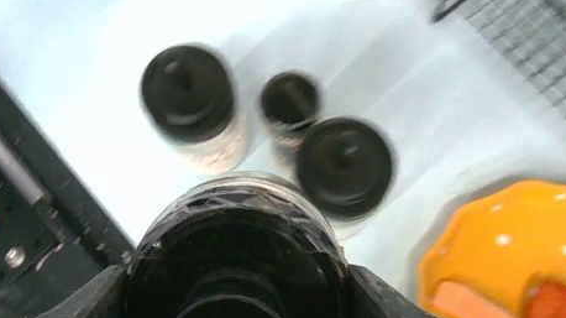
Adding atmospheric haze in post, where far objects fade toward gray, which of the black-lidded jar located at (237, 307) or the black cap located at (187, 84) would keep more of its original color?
The black-lidded jar.

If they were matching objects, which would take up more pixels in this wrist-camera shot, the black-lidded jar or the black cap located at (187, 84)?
The black-lidded jar.

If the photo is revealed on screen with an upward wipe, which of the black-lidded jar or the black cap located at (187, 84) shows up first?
The black-lidded jar.

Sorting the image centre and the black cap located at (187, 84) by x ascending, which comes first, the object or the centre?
The object.

